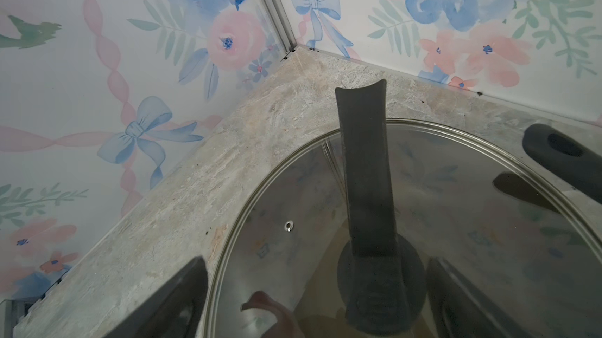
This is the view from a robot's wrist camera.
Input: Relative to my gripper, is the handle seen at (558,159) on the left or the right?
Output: Looks like right.
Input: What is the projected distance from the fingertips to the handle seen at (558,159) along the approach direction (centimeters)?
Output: Something like 9.9 centimetres.
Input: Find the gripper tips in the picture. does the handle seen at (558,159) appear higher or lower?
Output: In the picture, the handle seen at (558,159) appears higher than the gripper tips.
